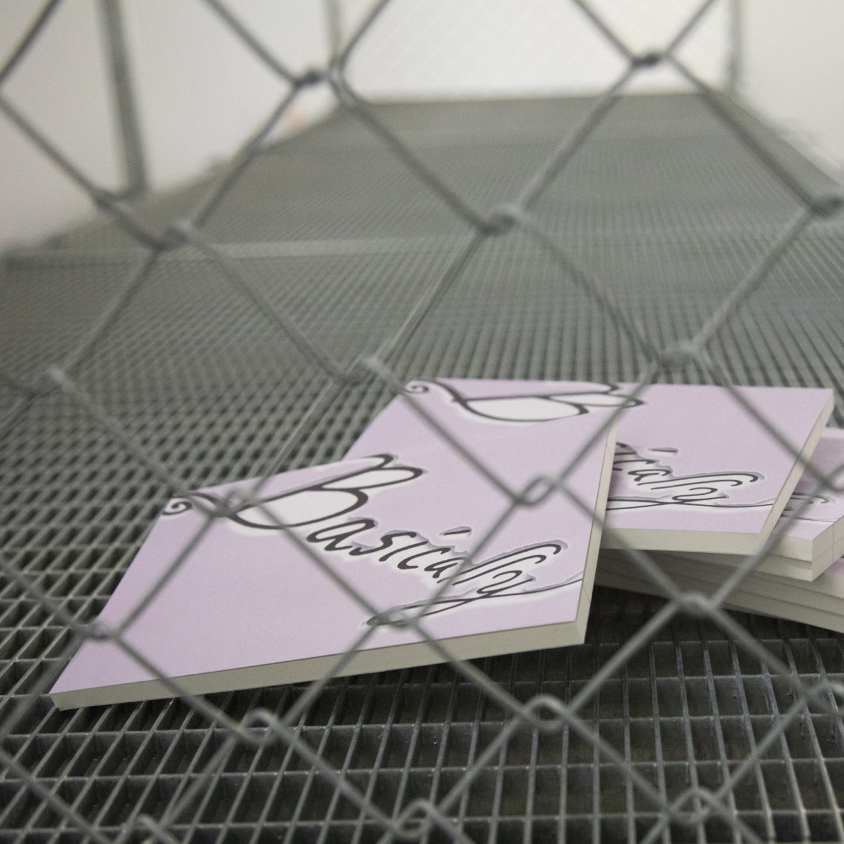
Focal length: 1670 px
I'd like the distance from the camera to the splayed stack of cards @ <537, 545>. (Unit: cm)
46.5

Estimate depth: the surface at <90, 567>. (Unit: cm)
53.1

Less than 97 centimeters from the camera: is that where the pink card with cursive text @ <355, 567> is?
yes

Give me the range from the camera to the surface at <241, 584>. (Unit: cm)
47.6

